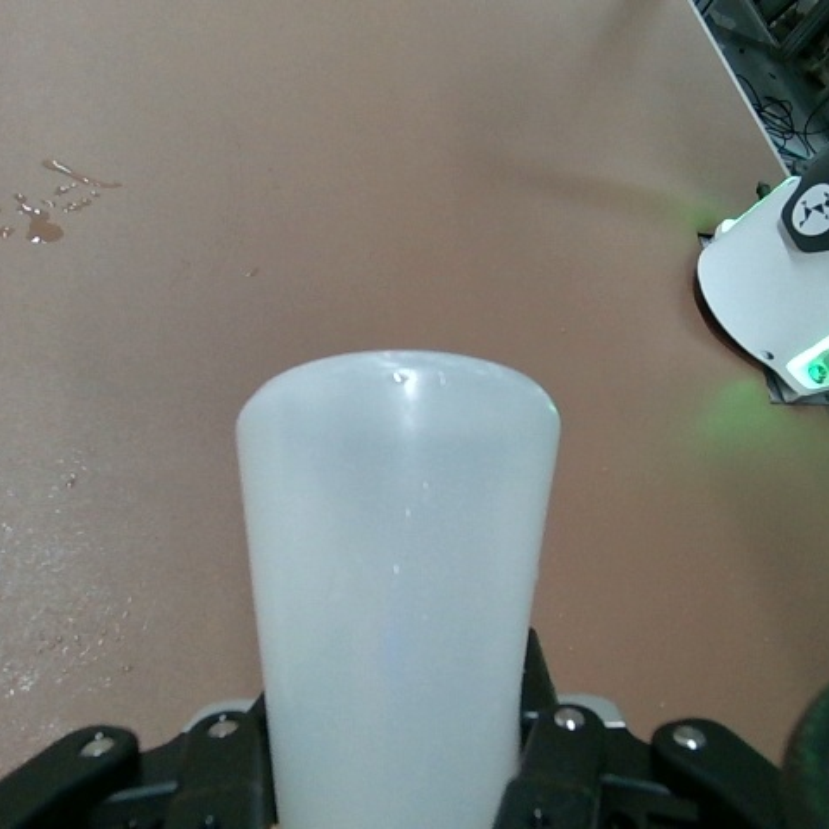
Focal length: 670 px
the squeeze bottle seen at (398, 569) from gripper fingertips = 60 millimeters
